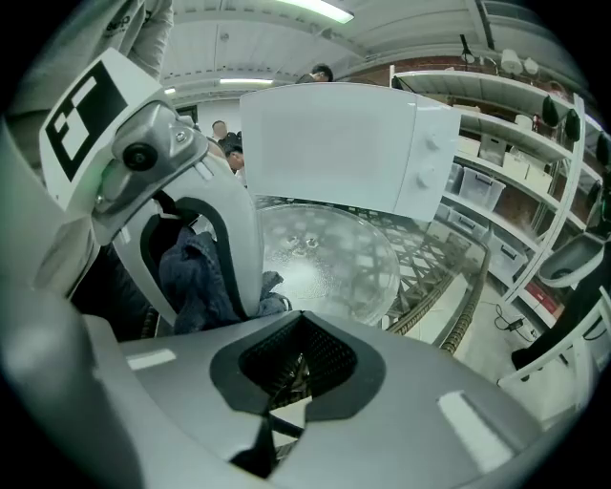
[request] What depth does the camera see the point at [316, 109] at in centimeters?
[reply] 21.2cm.
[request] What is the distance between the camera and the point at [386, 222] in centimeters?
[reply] 31.5cm.
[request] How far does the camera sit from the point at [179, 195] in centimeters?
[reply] 8.3cm.
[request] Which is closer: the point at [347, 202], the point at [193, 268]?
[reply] The point at [193, 268].
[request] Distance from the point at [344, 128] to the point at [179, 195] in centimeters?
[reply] 27.6cm.
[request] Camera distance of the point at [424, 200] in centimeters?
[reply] 24.1cm.
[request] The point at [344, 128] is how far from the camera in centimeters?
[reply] 22.1cm.
